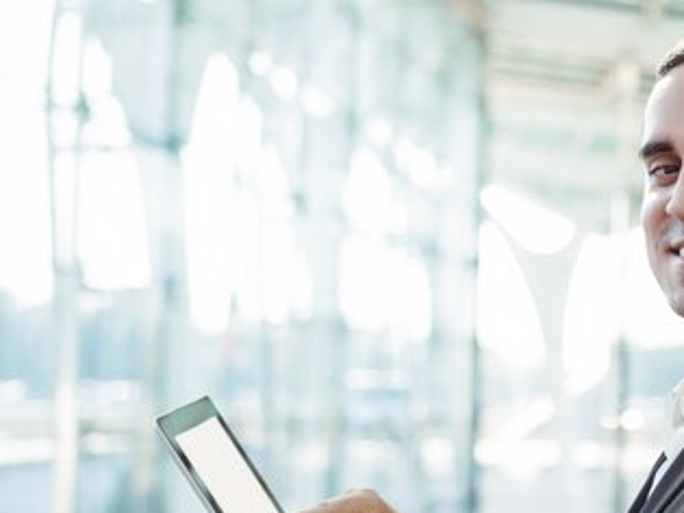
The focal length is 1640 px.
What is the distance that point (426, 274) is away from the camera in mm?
12694

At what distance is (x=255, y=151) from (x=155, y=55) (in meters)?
1.42

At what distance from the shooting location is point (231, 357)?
7836 mm

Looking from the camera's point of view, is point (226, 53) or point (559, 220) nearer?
point (226, 53)

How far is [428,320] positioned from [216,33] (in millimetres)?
5627

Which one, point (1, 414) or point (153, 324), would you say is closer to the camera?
point (1, 414)

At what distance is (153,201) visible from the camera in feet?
22.1

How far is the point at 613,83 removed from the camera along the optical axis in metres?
15.5

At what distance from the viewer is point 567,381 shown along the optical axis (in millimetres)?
16438

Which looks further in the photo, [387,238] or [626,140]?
[626,140]

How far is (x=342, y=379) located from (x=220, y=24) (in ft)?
10.3

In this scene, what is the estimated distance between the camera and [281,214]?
28.6 ft

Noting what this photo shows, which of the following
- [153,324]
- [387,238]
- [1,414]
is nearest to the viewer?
[1,414]

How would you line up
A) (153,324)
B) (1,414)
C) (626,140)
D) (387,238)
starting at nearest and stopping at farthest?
(1,414), (153,324), (387,238), (626,140)

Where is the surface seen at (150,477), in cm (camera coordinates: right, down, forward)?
(-78, 91, 680)

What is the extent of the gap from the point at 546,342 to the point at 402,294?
429 centimetres

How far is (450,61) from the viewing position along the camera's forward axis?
44.3 feet

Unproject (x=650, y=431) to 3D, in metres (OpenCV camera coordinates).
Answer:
(3.08, 1.75, 16.24)

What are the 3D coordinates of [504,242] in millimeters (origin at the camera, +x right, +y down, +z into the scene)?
(1520, -132, 15276)

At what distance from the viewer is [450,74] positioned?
1357 centimetres

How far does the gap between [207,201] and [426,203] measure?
5.38 m

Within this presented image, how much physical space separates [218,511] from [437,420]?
1166 cm

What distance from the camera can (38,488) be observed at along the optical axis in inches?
230
